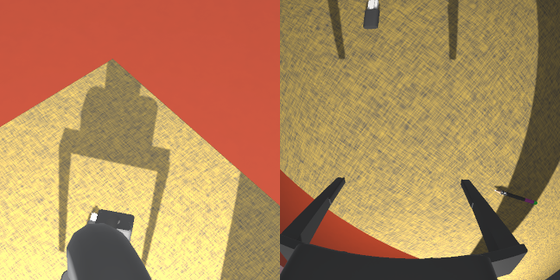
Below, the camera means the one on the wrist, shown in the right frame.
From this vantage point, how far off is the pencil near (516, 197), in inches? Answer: 9.2 in from the camera.
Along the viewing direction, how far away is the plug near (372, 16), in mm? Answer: Roughly 147 mm from the viewpoint.
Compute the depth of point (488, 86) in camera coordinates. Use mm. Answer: That's 187 mm.
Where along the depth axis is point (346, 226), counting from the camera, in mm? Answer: The depth is 1288 mm.
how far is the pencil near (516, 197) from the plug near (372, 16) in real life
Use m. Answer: Estimated: 0.338 m.
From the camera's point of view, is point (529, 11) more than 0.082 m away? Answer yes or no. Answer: yes
